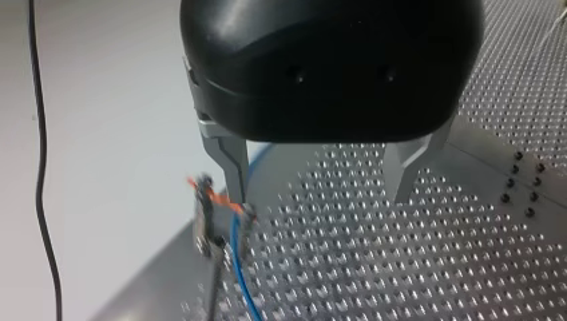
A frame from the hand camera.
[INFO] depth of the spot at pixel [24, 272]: 32.4 cm
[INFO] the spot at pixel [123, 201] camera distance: 37.5 cm
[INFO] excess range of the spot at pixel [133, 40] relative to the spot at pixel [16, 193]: 16.7 cm
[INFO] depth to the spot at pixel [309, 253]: 37.7 cm
